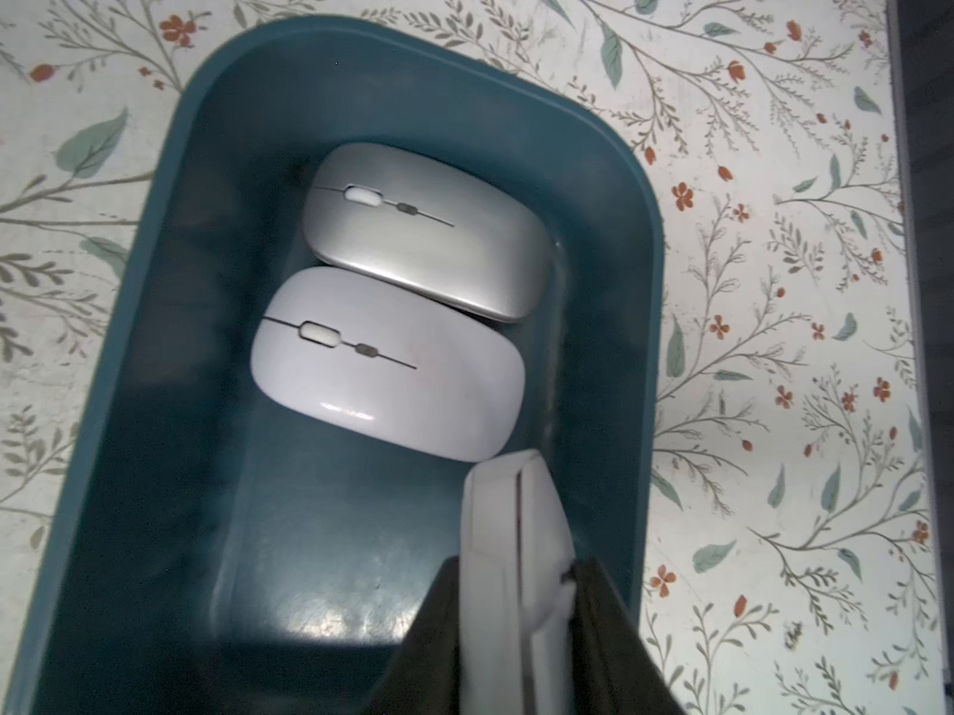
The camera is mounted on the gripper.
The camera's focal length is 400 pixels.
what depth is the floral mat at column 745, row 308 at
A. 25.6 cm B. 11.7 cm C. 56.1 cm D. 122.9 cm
A

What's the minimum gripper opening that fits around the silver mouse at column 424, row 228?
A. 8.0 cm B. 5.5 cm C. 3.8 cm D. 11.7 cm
B

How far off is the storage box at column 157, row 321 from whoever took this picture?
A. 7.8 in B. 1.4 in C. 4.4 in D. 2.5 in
C

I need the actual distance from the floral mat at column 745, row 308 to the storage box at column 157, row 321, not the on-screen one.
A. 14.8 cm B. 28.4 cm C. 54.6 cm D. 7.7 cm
B

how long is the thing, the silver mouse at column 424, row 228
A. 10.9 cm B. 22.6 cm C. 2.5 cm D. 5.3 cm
A

